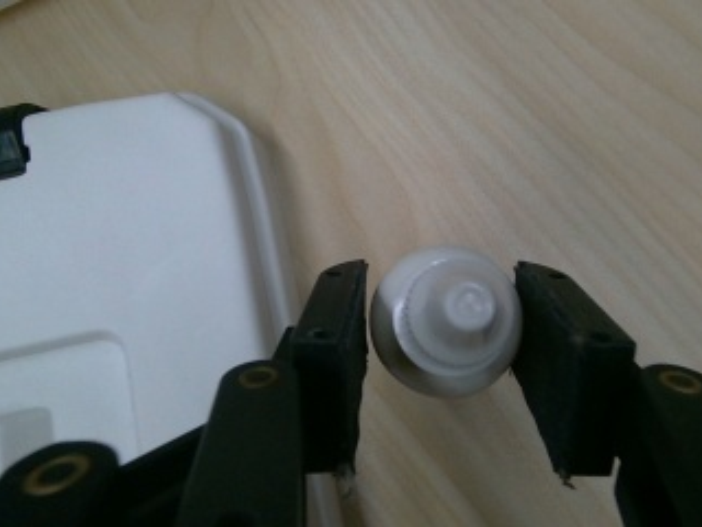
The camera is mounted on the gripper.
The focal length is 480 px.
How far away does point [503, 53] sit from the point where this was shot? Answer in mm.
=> roughly 154 millimeters
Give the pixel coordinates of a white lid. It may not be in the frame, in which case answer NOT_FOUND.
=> [93, 273]
